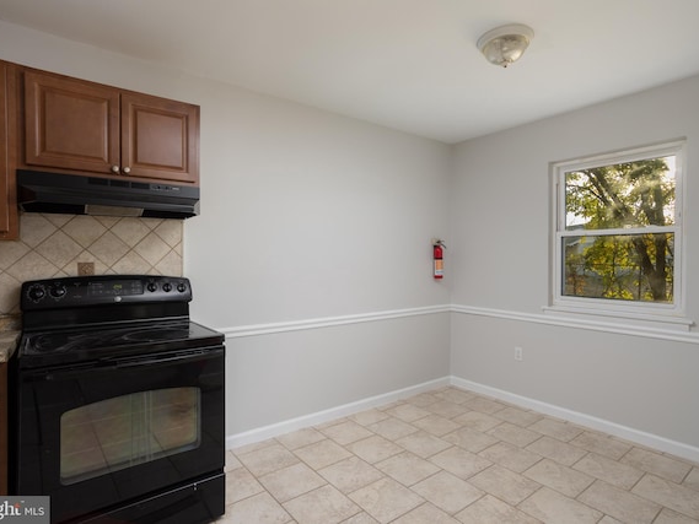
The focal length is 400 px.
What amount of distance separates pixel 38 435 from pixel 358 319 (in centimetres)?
224

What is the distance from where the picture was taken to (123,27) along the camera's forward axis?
2.06m

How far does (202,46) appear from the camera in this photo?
7.34 ft

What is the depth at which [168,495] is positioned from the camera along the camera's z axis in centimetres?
185

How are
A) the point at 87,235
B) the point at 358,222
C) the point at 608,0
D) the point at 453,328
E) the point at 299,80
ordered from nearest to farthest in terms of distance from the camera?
the point at 608,0 < the point at 87,235 < the point at 299,80 < the point at 358,222 < the point at 453,328

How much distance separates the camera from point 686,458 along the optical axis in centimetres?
256

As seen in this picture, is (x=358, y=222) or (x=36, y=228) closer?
(x=36, y=228)

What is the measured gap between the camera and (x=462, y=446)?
2760 mm

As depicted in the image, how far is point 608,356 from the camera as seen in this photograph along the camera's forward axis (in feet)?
9.71

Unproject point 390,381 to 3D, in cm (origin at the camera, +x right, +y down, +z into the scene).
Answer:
(37, 108, 363)

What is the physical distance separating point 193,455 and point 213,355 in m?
0.48

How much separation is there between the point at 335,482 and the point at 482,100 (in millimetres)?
2780

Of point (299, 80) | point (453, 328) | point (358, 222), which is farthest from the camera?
point (453, 328)

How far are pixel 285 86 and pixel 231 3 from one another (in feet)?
2.92

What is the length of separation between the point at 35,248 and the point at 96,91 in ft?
2.85

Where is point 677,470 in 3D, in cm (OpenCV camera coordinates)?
(202, 129, 243)

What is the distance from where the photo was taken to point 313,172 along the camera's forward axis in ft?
10.2

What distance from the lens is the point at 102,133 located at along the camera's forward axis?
1992mm

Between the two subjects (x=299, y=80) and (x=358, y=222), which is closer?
(x=299, y=80)

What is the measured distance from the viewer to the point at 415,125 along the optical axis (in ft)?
11.6

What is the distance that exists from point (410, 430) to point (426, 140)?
8.66 feet

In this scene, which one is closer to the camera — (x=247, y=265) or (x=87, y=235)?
(x=87, y=235)

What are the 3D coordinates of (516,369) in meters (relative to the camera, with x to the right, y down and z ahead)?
(1.50, 0.97, 3.56)
